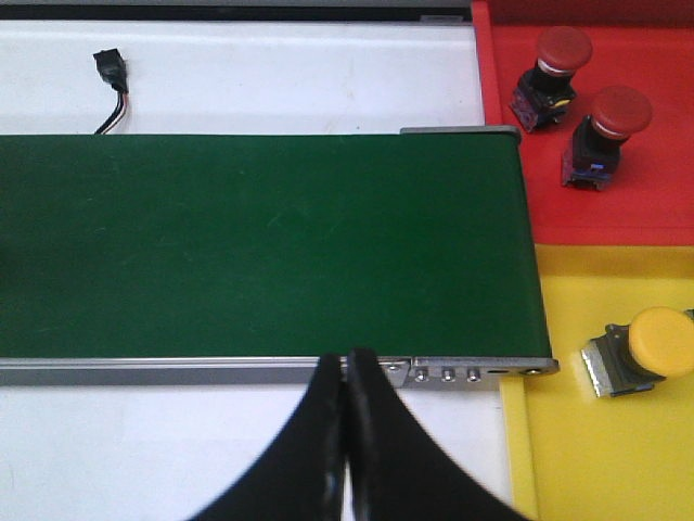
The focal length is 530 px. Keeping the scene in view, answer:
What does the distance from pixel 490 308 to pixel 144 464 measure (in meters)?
0.23

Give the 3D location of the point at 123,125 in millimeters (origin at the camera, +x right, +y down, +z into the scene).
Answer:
(-183, -102, 447)

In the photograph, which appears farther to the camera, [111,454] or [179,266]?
[111,454]

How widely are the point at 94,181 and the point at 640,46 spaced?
1.508 ft

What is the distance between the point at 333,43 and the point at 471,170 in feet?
0.70

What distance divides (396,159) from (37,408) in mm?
287

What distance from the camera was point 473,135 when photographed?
1.156 feet

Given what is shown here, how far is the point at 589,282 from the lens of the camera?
379 millimetres

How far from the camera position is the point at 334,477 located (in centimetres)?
7.2

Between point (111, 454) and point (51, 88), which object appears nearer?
point (111, 454)

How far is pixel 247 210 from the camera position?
33.4 cm

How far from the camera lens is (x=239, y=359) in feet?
0.97

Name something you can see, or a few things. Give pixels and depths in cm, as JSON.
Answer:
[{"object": "red tray", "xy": [640, 185], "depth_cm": 41.1}, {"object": "yellow button", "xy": [645, 347], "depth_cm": 28.4}, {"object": "yellow tray", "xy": [607, 456], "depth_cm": 33.0}]

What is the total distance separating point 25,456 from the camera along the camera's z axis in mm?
341

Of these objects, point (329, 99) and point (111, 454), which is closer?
point (111, 454)

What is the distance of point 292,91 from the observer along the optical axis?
0.46m

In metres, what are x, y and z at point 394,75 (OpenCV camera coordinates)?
(0.044, -0.150, 0.466)

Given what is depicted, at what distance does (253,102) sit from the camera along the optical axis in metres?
0.46
